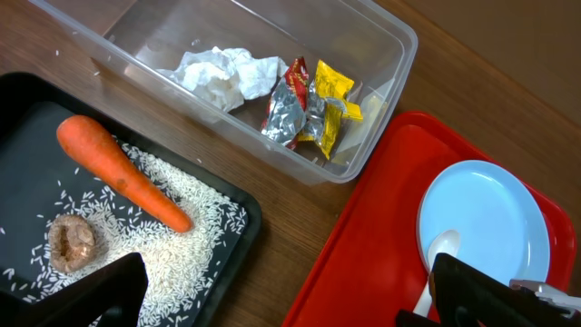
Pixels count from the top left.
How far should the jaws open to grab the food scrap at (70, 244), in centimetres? It measures about 3.9 cm.
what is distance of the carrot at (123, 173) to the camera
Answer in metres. Approximately 0.272 m.
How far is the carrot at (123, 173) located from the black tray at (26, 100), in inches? About 5.1 in, straight-line.
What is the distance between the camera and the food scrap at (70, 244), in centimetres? 25.7 cm from the camera.
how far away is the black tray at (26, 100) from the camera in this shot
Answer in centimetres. It's roughly 28.8 cm from the lens.
